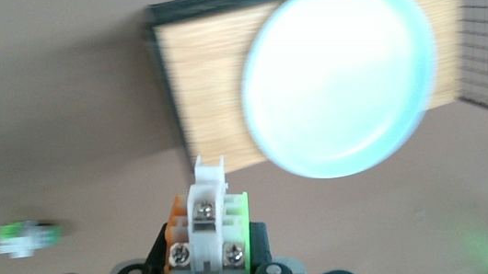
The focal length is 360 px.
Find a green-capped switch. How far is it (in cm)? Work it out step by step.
Location: (24, 238)
Edge pixels: (25, 221), (25, 256)
Apparent size = 256 - 221 = 35 px
Real size ≈ 4.4 cm
Depth = focal length × real size / apparent size = 360 × 4.4 / 35 = 45.3 cm
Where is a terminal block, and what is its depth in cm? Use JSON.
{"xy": [207, 229], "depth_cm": 12.2}
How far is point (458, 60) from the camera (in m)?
0.37
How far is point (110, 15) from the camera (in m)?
0.42
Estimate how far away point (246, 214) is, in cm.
13.5
